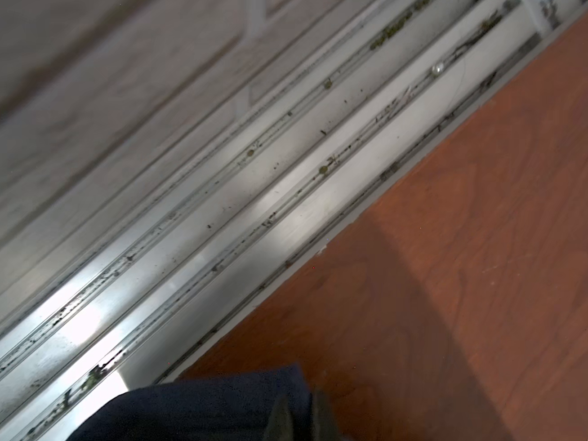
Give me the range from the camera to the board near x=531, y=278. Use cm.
roughly 20.3 centimetres
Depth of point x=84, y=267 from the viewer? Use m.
roughly 0.193 metres
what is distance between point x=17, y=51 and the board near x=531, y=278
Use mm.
roughly 266 millimetres
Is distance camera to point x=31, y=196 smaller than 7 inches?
yes
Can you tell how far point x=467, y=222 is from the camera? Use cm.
roughly 19.3 centimetres
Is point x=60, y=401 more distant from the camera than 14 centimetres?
yes
